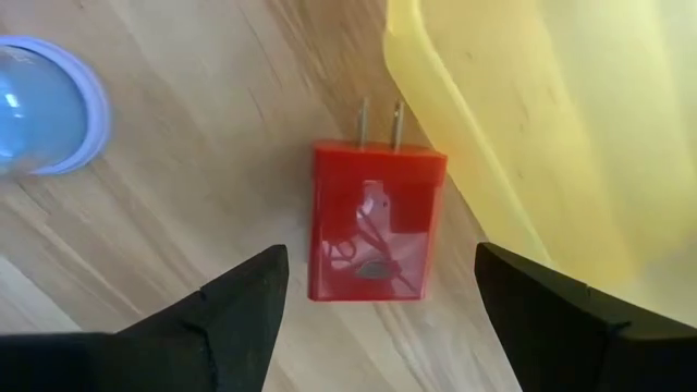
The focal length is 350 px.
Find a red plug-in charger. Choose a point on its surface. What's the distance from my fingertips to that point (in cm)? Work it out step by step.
Where the fingertips would meet: pixel (389, 255), depth ≈ 10.9 cm
Red plug-in charger: pixel (378, 179), depth ≈ 11.7 cm
Ahead = object depth - fingertip depth = 11.7 - 10.9 = 0.8 cm
Right of the fingertips ≈ -0.3 cm
Down from the fingertips ≈ -2.4 cm
Distance = √(ahead² + right² + down²) = √(0.8² + (-0.3)² + (-2.4)²) = 2.5 cm
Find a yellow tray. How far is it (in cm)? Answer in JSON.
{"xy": [548, 83], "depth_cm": 14.8}
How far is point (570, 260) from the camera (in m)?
0.175
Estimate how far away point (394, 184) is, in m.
0.118
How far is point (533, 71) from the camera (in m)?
0.146
